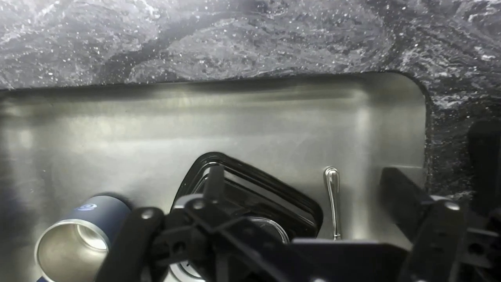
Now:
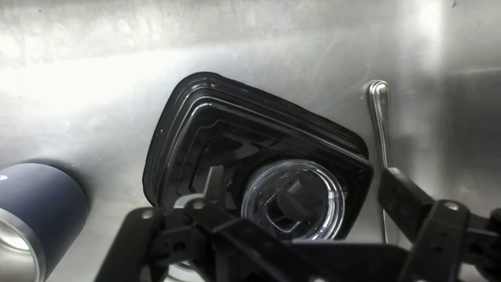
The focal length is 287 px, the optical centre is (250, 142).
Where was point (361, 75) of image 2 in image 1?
[320, 162]
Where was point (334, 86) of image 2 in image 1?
[300, 167]
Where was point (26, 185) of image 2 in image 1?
[105, 211]
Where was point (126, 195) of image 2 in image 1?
hidden
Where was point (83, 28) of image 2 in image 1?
[148, 122]
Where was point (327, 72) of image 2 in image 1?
[296, 158]
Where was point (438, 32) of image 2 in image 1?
[372, 142]
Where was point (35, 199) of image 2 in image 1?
[109, 220]
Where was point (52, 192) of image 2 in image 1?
[117, 216]
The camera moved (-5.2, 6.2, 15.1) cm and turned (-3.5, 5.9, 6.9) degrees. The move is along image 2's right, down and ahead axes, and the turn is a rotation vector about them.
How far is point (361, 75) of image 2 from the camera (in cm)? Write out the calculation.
Same point in image 1: (320, 162)
Lens distortion: small
Corrected for the turn = (320, 162) rotated by (3.5, -5.9, -6.9) degrees = (290, 138)
Disparity in x = 290 - 361 = -71 px
Pixels from centre = 290 - 250 = 40 px
Depth = (focal length * move right - pixels from centre * move ahead) / disparity = (287 * (-5.2) - 40 * 15.1) / (-71) = (-1492.4 - 604) / (-71) = -2096.4 / (-71) = 29.5 cm
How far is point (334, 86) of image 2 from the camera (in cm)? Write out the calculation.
Same point in image 1: (300, 167)
Lens distortion: small
Corrected for the turn = (300, 167) rotated by (3.5, -5.9, -6.9) degrees = (271, 145)
Disparity in x = 271 - 334 = -63 px
Pixels from centre = 271 - 250 = 21 px
Depth = (focal length * move right - pixels from centre * move ahead) / disparity = (287 * (-5.2) - 21 * 15.1) / (-63) = (-1492.4 - 317.1) / (-63) = -1809.5 / (-63) = 28.7 cm
